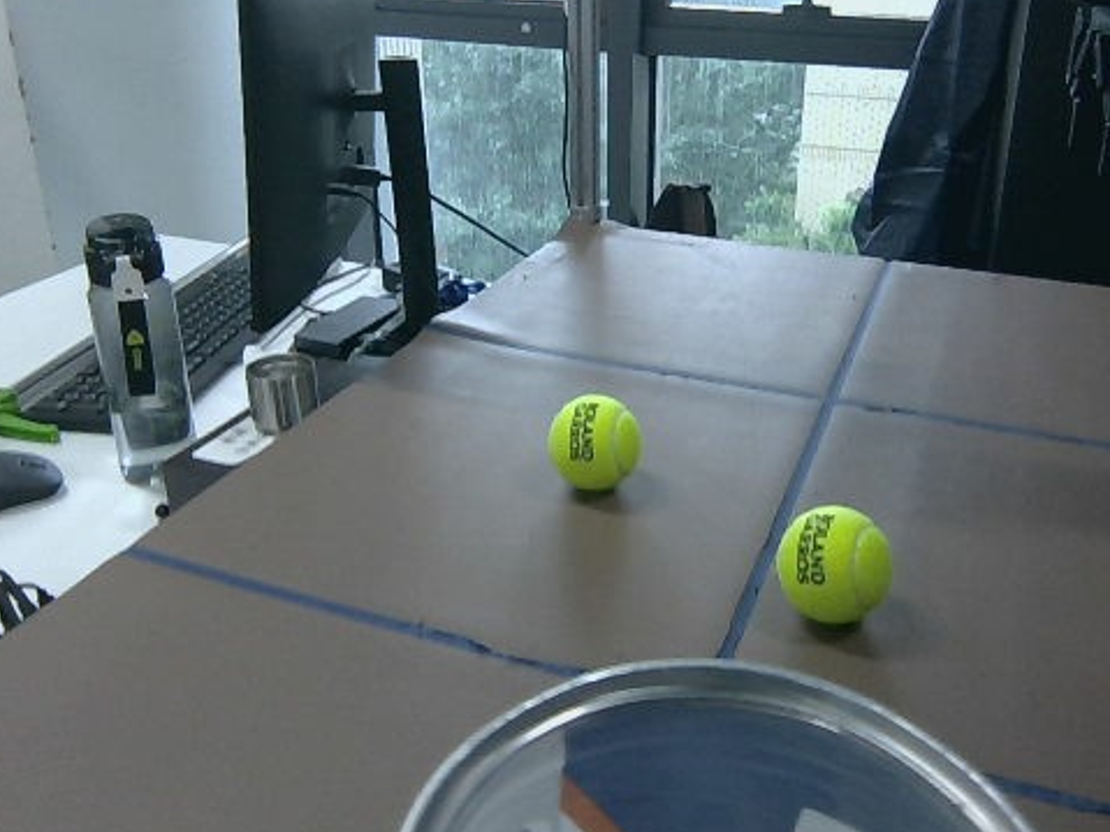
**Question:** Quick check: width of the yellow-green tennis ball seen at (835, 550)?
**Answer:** 0.067 m

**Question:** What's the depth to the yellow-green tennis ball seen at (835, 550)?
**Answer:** 0.634 m

